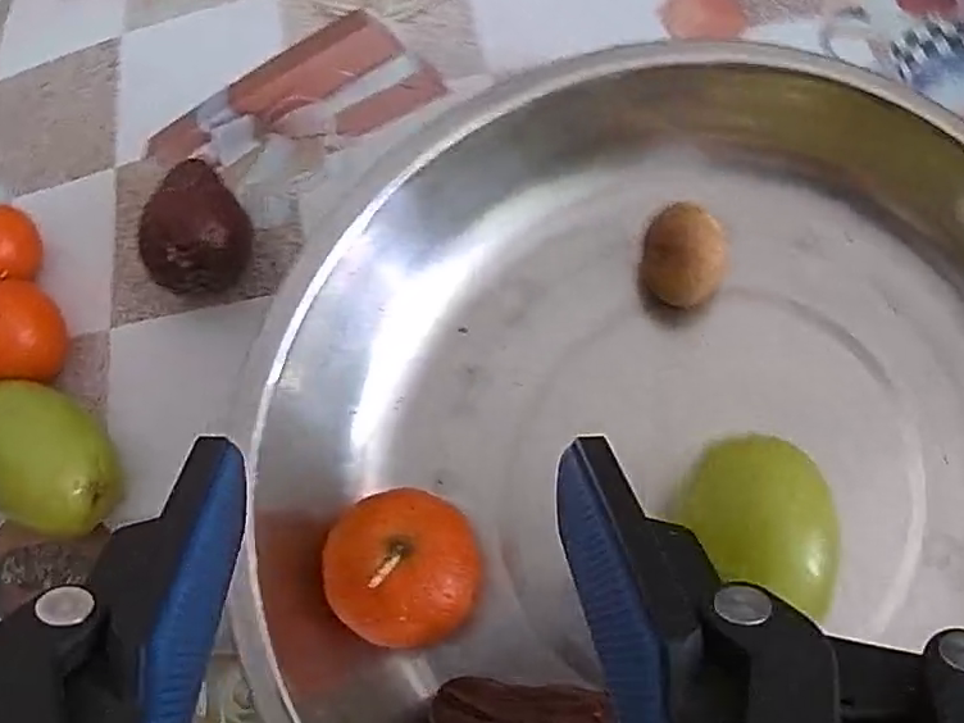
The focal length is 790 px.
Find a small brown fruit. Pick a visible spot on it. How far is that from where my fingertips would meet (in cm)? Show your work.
Where the fingertips would meet: at (401, 473), depth: about 12.9 cm
Small brown fruit: at (680, 245), depth: about 19.8 cm
Ahead = object depth - fingertip depth = 19.8 - 12.9 = 6.9 cm
Right of the fingertips: about 7.4 cm
Down from the fingertips: about -3.9 cm
Total distance = sqrt(ahead^2 + right^2 + down^2) = sqrt(6.9^2 + 7.4^2 + (-3.9)^2) = 10.8 cm
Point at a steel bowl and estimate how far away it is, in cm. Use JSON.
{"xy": [914, 321], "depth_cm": 18.9}
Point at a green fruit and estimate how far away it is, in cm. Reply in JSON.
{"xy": [758, 499], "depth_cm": 14.9}
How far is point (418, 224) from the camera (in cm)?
21.1
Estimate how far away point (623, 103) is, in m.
0.214
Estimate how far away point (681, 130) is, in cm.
21.7
